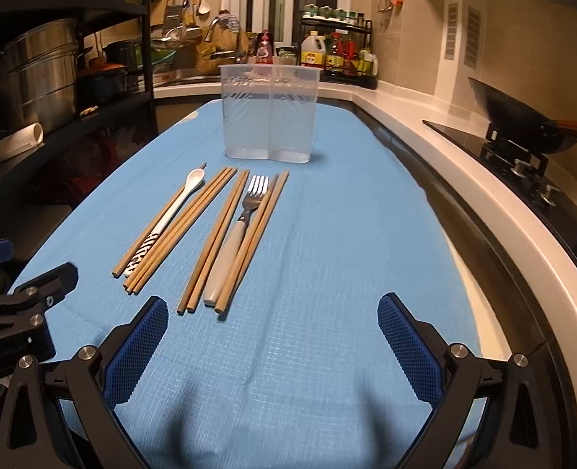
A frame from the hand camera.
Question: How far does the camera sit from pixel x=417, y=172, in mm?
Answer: 485 millimetres.

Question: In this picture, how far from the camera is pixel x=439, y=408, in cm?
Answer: 4.6 centimetres.

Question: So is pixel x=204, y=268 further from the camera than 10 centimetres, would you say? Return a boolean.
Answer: True

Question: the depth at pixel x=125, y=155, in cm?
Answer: 86.7 centimetres.

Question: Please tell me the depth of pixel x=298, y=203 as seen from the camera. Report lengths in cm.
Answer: 30.7 centimetres.

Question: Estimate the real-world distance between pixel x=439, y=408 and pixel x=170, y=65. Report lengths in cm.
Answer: 161.7 centimetres.

